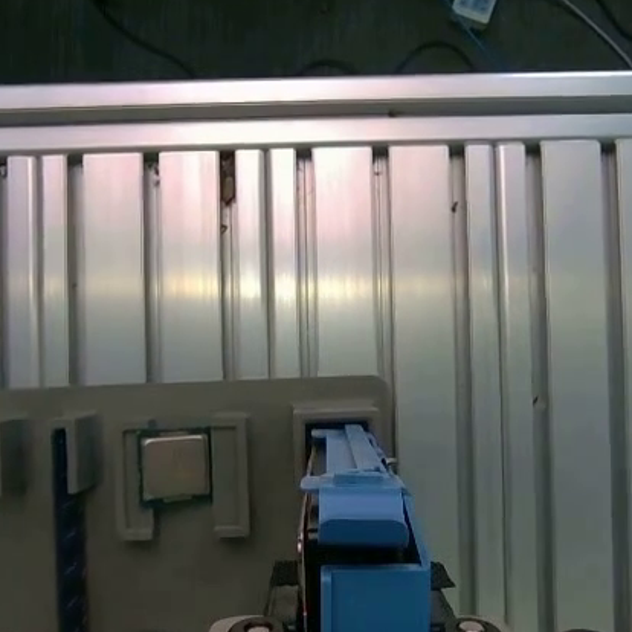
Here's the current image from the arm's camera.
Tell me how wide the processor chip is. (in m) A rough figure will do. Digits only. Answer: 0.03
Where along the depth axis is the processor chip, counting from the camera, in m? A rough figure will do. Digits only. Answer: 0.29
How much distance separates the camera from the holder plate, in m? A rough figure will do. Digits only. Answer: 0.30
